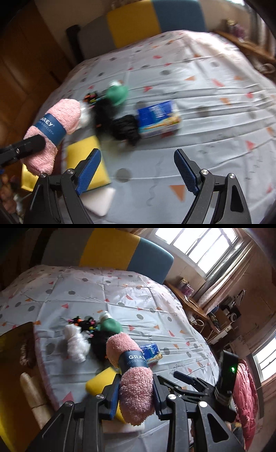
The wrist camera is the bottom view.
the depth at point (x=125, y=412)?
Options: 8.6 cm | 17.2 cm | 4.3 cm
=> 8.6 cm
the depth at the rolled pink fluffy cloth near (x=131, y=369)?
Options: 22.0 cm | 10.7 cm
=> 10.7 cm
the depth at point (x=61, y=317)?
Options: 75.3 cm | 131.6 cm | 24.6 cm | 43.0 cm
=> 24.6 cm
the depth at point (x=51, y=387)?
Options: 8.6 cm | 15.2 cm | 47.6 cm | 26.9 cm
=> 15.2 cm
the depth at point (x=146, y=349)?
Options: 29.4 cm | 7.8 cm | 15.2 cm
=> 29.4 cm
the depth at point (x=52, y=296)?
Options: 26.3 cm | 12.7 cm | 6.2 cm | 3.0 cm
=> 26.3 cm
